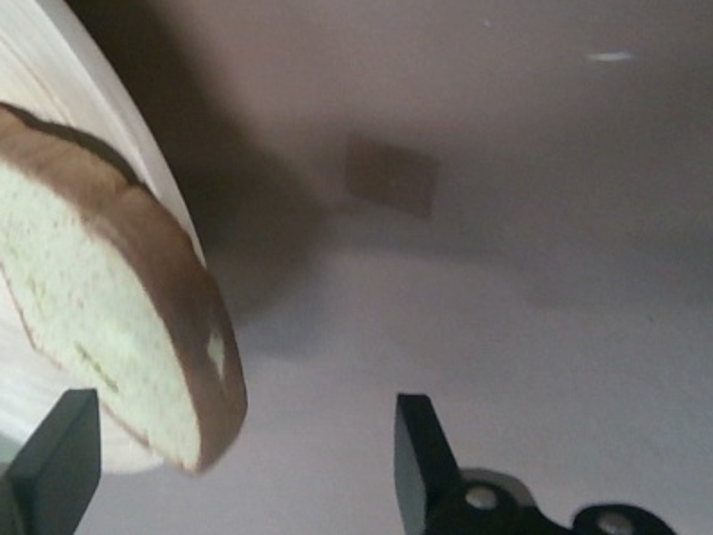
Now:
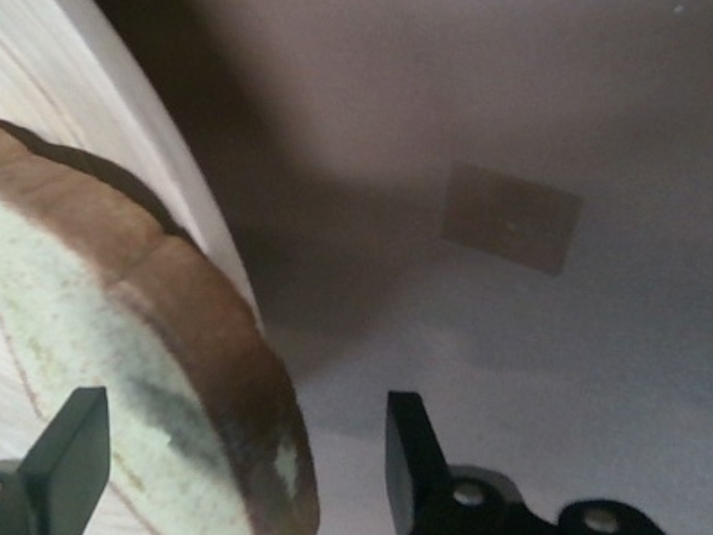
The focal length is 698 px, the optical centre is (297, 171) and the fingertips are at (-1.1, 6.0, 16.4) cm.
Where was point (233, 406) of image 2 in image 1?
[177, 307]
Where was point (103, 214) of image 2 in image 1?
[83, 171]
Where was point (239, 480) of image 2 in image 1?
[181, 360]
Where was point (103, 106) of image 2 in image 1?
[82, 90]
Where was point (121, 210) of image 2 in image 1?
[96, 168]
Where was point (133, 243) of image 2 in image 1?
[106, 191]
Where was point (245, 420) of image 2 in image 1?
[184, 316]
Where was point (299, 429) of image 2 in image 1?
[225, 324]
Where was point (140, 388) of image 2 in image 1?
[112, 302]
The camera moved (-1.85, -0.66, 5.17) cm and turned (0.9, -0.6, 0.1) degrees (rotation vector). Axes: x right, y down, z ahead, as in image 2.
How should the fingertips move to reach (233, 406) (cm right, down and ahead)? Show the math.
In image 1: (177, 307)
Lens distortion: small
Without the rotation = (177, 307) rotated by (-0.9, 0.6, -0.1) degrees = (184, 318)
Shift in y = 318 - 406 = -88 px
Pixels from centre = 318 - 171 = 147 px
Depth = (focal length * move down - pixels from centre * move ahead) / shift = (698 * (-0.66) - 147 * 5.17) / (-88) = (-460.68 - 759.99) / (-88) = -1220.67 / (-88) = 13.9 cm
Right of the camera = (x - centre x) * depth / focal length = (233 - 297) * 13.9 / 698 = -1.3 cm
Down from the camera = (y - centre y) * depth / focal length = (406 - 171) * 13.9 / 698 = 4.7 cm
Offset = (right, down, depth) - fingertips = (-1.3, 4.7, 13.9) - (-1.1, 6.0, 16.4) = (-0.2, -1.3, -2.5) cm
Between the fingers? maybe
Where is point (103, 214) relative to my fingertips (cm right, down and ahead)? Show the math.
In image 1: (83, 171)
Lens distortion: small
Without the rotation = (83, 171) rotated by (-0.9, 0.6, -0.1) degrees = (91, 182)
Shift in y = 182 - 214 = -32 px
Pixels from centre = 182 - 171 = 11 px
Depth = (focal length * move down - pixels from centre * move ahead) / shift = (698 * (-0.66) - 11 * 5.17) / (-32) = (-460.68 - 56.87) / (-32) = -517.55 / (-32) = 16.2 cm
Right of the camera = (x - centre x) * depth / focal length = (103 - 297) * 16.2 / 698 = -4.5 cm
Down from the camera = (y - centre y) * depth / focal length = (214 - 171) * 16.2 / 698 = 1.0 cm
Offset = (right, down, depth) - fingertips = (-4.5, 1.0, 16.2) - (-1.1, 6.0, 16.4) = (-3.4, -5.0, -0.2) cm
Between the fingers? no
